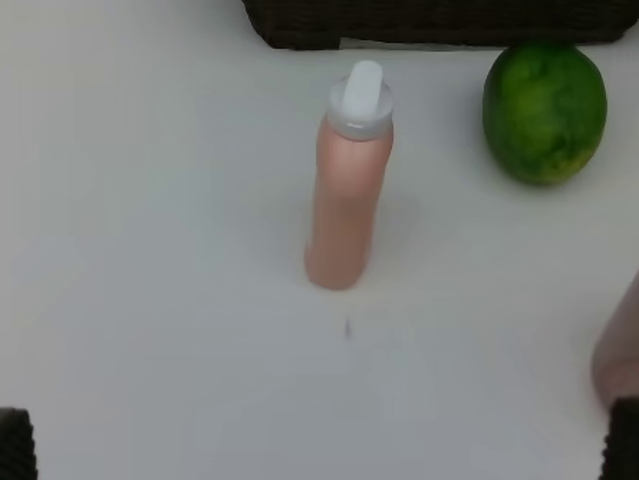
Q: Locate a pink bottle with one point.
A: (x=348, y=184)
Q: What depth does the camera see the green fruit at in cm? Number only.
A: 44.4
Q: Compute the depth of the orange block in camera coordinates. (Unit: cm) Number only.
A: not found
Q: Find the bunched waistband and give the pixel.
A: not found
